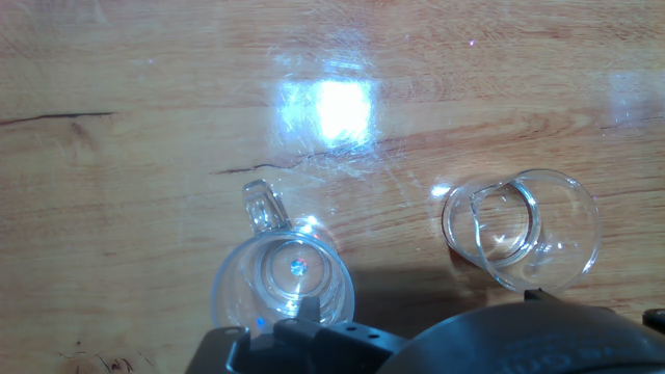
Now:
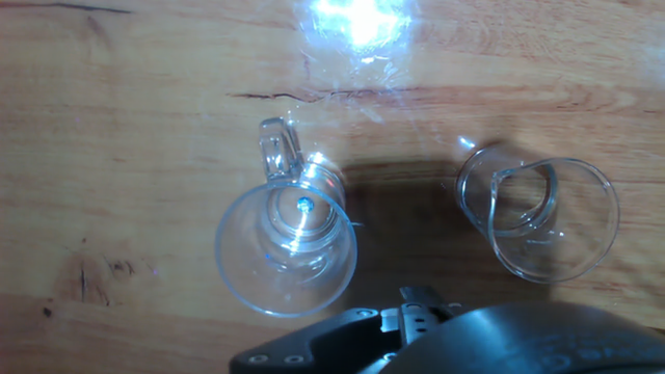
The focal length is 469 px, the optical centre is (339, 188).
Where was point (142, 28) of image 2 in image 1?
[124, 125]
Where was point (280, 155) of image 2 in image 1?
[266, 214]
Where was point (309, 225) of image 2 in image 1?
[304, 288]
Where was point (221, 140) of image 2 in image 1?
[209, 218]
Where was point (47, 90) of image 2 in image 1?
[36, 197]
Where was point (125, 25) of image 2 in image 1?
[108, 125]
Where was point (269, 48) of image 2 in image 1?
[245, 125]
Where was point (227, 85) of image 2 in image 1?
[209, 165]
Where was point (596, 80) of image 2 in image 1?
[549, 107]
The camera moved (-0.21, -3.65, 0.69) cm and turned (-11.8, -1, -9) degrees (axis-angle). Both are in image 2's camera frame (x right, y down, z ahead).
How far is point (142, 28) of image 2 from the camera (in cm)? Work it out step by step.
Match in image 1: (124, 125)
Lens distortion: small
Corrected for the turn = (124, 125) rotated by (11.8, 1, 9) degrees = (143, -11)
Parallax in y = -11 - 28 = -39 px
Pixels from centre = -11 - 188 = -199 px
Depth = (focal length * move down - pixels from centre * move ahead) / parallax = (469 * (-3.65) - (-199) * 0.69) / (-39) = (-1711.85 - (-137.31)) / (-39) = -1574.54 / (-39) = 40.4 cm
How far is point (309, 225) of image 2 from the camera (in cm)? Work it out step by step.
Match in image 1: (304, 288)
Lens distortion: small
Corrected for the turn = (304, 288) rotated by (11.8, 1, 9) degrees = (305, 184)
Parallax in y = 184 - 225 = -41 px
Pixels from centre = 184 - 188 = -4 px
Depth = (focal length * move down - pixels from centre * move ahead) / parallax = (469 * (-3.65) - (-4) * 0.69) / (-41) = (-1711.85 - (-2.76)) / (-41) = -1709.09 / (-41) = 41.7 cm
